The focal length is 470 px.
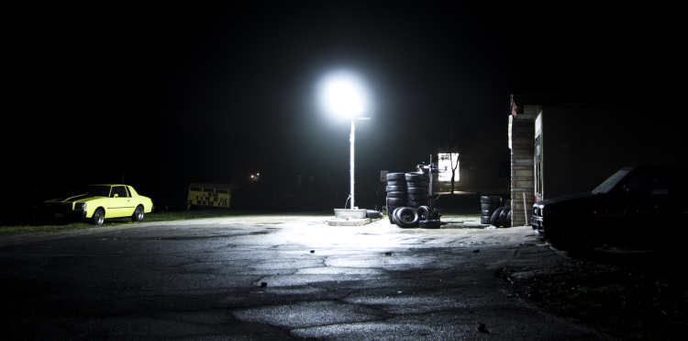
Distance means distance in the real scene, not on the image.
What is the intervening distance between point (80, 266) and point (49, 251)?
232cm

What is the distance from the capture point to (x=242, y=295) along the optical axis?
233 inches

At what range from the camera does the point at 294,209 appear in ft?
99.5

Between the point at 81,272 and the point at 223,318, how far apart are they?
3.78 m

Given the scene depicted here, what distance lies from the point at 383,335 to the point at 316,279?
2.54 metres

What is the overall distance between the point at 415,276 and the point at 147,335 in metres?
3.91

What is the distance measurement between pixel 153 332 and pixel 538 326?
3694 millimetres

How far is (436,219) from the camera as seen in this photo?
55.1 ft

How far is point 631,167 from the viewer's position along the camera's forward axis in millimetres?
8594

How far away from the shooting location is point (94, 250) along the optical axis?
9.79 metres

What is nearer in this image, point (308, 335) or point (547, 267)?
point (308, 335)

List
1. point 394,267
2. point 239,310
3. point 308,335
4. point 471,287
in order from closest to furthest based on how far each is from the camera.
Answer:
point 308,335 < point 239,310 < point 471,287 < point 394,267

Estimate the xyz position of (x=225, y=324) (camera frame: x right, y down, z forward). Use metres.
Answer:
(-1.18, 1.54, 4.70)

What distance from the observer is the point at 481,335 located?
14.3 feet

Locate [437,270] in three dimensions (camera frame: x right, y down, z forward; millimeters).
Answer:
(1467, 1575, 7438)

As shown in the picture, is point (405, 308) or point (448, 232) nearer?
point (405, 308)

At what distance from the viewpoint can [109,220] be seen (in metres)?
20.2

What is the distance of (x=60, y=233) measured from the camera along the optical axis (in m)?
13.7

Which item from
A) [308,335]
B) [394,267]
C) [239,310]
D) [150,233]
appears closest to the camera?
[308,335]

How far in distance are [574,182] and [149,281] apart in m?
10.2

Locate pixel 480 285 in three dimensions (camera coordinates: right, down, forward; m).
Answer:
(1.84, 1.55, 6.36)

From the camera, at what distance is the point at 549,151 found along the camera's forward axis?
1215 centimetres

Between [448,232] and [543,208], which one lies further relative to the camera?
[448,232]
